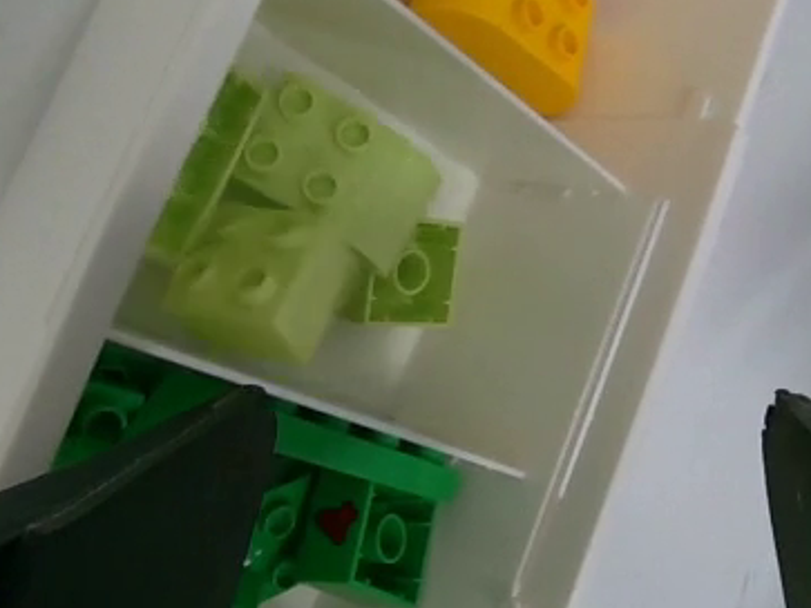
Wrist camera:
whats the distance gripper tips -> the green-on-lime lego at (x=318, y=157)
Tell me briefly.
It measures 99 mm.
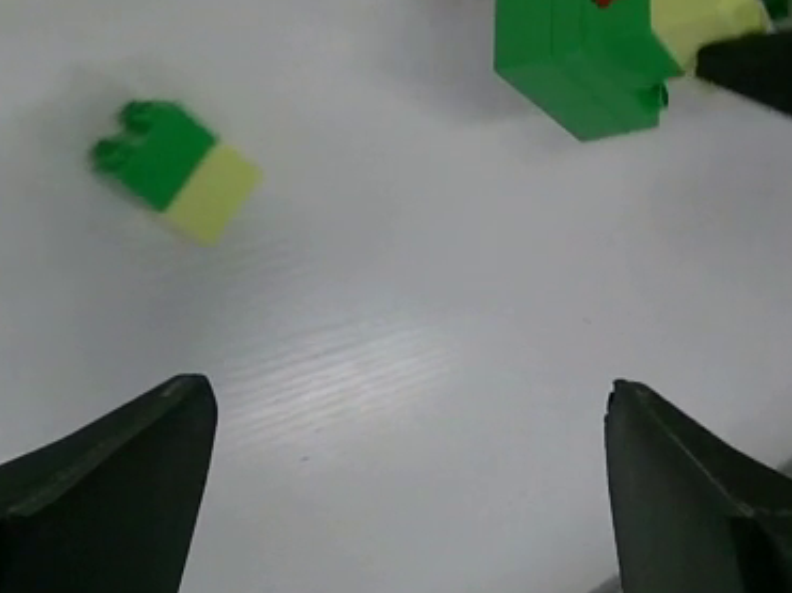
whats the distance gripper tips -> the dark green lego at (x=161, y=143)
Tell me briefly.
It measures 154 mm.
